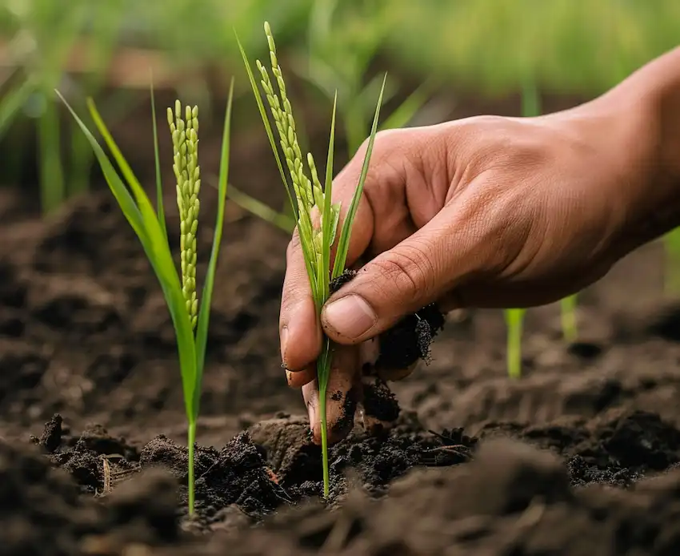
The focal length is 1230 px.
> I need the length of the green plant sprout near (310, 205).
175 millimetres
> I need the length of the rice grain head near (186, 196).
79 millimetres
> I need the length of the blade of grass near (154, 253).
119 millimetres
> I need the length of the green leaf blade near (215, 252).
122 millimetres
> Checking: how far is the rice grain head near (186, 196) from my camera right now?
425 millimetres
> In the real world, how wide is the blade of grass near (154, 253)?
8 millimetres
